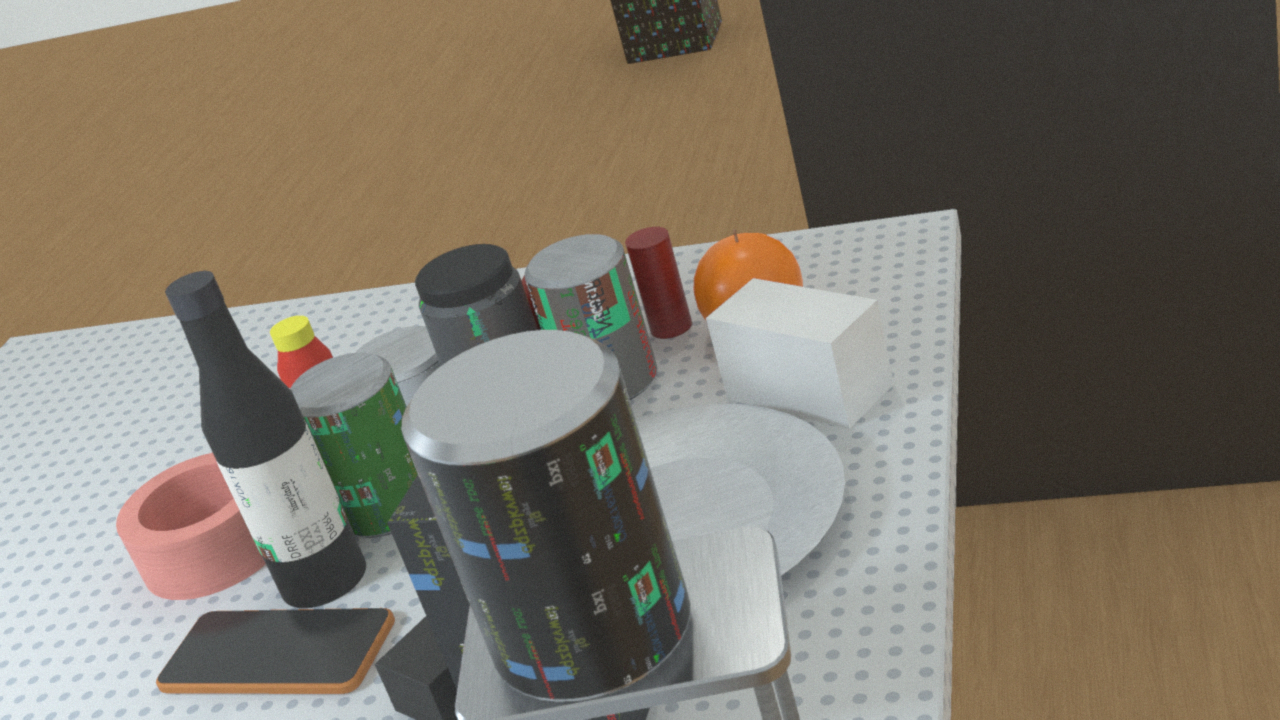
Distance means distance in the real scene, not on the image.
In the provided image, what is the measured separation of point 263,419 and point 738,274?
361mm

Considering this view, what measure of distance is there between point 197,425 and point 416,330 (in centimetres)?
20.3

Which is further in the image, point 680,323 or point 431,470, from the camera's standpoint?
point 680,323

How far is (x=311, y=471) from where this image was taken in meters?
0.96

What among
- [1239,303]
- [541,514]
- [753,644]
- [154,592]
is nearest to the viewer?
[541,514]

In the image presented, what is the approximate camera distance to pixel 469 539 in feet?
1.61

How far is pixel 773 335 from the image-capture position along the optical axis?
1017 mm

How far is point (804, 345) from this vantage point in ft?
3.29

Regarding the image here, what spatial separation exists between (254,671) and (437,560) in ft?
0.79

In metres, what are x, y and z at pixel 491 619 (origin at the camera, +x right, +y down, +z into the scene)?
(-0.050, 0.087, 0.511)

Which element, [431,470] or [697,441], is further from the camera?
[697,441]

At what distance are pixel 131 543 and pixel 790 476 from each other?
17.58 inches

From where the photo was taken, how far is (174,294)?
90.0cm

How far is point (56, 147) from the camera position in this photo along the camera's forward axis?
15.885 ft

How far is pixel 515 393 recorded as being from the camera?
19.28 inches

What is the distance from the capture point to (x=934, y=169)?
192.1 cm

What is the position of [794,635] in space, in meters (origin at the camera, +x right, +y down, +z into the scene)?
(0.087, 0.156, 0.860)
